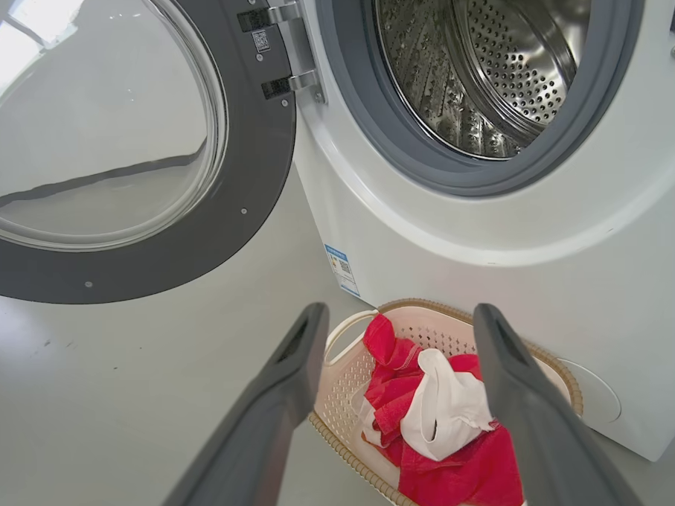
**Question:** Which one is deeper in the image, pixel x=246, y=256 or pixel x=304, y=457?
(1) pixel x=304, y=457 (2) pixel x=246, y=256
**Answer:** 2

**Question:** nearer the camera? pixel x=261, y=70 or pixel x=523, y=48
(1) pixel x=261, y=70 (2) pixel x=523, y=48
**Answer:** 1

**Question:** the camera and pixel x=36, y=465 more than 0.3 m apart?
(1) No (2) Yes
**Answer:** 2

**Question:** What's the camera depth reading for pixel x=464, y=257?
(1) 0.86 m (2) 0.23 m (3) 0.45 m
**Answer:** 3

